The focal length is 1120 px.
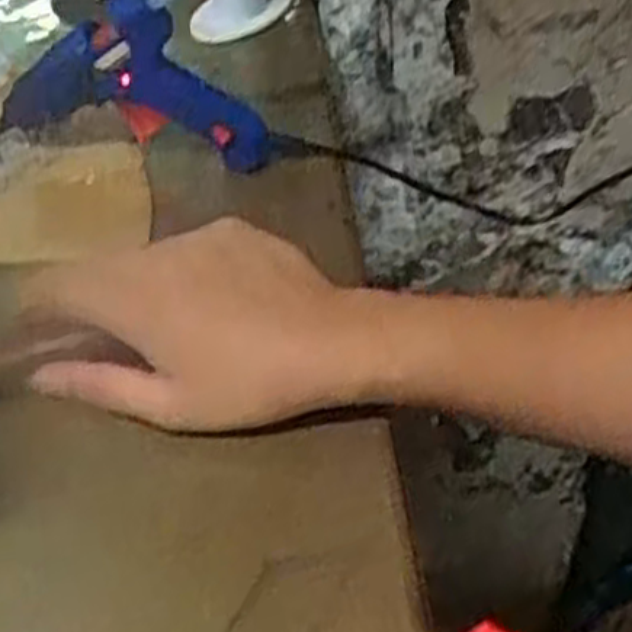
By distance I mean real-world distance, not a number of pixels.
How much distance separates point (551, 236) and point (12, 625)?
45.0 centimetres

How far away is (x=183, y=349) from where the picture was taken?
0.450 metres

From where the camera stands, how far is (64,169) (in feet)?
1.904

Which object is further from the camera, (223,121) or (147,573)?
(223,121)

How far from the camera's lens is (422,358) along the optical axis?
0.448m

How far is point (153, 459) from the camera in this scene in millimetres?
443

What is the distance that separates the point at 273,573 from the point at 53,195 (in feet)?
0.832

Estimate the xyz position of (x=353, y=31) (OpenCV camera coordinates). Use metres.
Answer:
(0.022, -0.175, 0.692)

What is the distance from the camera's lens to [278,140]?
574mm

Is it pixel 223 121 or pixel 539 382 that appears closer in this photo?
pixel 539 382

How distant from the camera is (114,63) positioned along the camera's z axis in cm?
53.2

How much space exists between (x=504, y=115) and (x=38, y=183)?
0.886 feet

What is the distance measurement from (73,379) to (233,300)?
0.076 m

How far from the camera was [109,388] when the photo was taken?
0.455 m

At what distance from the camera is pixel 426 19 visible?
625 mm

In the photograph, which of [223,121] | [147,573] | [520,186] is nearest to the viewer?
[147,573]

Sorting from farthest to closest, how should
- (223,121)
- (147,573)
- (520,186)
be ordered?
(520,186) > (223,121) > (147,573)

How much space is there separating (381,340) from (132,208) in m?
0.169

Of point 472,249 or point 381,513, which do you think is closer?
point 381,513

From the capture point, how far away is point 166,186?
559mm

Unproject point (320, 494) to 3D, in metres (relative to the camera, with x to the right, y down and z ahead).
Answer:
(0.001, 0.069, 0.432)

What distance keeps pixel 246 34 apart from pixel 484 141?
155 mm

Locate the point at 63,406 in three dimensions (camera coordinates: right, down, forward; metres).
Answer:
(-0.104, 0.037, 0.453)
